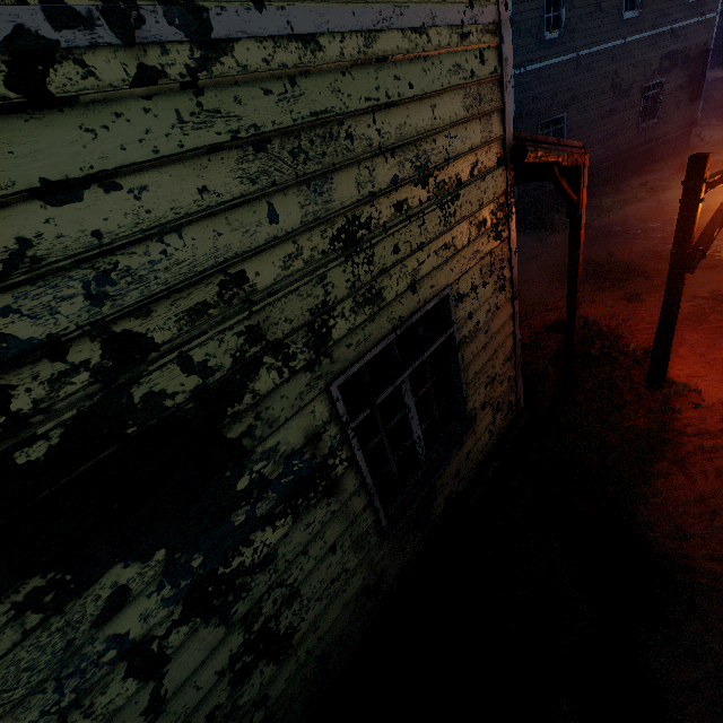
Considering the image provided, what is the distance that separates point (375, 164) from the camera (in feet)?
6.98

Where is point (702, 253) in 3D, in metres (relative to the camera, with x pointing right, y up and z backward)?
(4.32, 1.37, -4.58)

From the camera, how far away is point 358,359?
7.54 feet

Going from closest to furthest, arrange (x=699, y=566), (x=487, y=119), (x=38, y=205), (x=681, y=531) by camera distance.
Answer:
(x=38, y=205), (x=487, y=119), (x=699, y=566), (x=681, y=531)

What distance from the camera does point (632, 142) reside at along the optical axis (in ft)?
51.7

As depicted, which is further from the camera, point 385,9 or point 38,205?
point 385,9

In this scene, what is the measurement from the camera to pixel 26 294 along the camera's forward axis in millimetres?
1148

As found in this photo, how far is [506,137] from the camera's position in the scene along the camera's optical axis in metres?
3.14

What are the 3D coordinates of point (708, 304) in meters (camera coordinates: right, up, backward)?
(7.01, 1.15, -7.29)

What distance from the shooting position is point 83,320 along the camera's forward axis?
1254mm

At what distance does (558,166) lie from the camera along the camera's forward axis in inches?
157

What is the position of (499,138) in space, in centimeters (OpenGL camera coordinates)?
(119, 191, -310)

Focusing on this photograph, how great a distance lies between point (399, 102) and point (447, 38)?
691 mm

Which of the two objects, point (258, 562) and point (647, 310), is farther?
point (647, 310)

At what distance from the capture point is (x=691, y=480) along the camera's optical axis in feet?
14.8

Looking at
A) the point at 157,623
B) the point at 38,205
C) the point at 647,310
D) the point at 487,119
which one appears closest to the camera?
the point at 38,205

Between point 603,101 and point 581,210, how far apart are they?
14.2 metres

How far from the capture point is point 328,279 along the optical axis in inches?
79.1

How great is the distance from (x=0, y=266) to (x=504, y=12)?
3.61 meters

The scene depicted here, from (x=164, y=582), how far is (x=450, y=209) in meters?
2.89

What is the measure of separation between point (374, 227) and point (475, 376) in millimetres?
2040

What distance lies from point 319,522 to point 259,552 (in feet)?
1.43

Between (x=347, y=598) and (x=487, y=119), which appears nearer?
(x=347, y=598)
